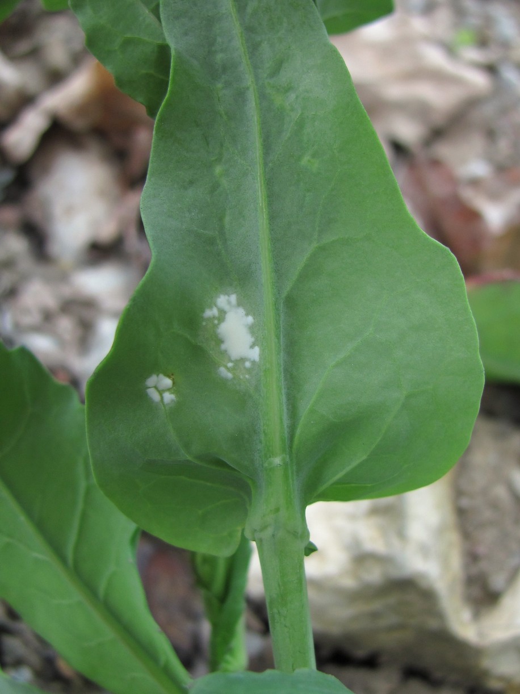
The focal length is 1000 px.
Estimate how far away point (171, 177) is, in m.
0.125
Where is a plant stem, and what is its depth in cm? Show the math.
Location: (284, 569)
Edges: (273, 461), (294, 669)
Size in the image = √((294 - 273)² + (669 - 461)²) = 209 px
Real size ≈ 2.7 cm
Distance = focal length × real size / size in the image = 1000 × 2.7 / 209 = 12.9 cm
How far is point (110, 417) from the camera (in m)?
0.127
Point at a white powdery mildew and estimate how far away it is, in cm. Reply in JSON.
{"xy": [233, 332], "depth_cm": 12.9}
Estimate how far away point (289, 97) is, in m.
0.127
